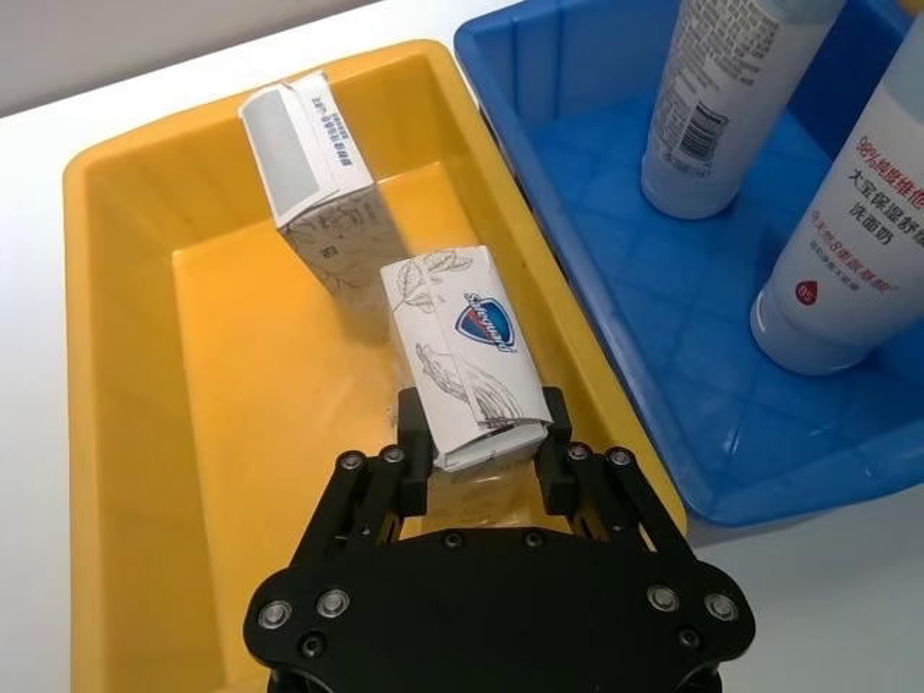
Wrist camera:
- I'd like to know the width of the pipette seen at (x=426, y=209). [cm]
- can't see any pipette
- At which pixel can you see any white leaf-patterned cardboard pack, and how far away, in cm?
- (x=462, y=347), 15.4 centimeters
